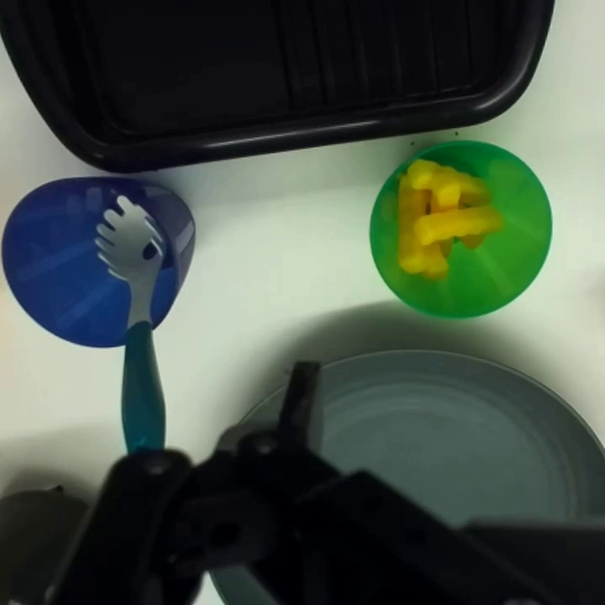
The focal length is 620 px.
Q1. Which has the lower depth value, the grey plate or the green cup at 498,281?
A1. The green cup

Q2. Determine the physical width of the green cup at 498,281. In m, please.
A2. 0.083 m

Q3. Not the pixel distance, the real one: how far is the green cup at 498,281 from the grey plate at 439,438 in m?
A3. 0.135 m

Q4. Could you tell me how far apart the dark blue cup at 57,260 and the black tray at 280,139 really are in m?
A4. 0.126 m

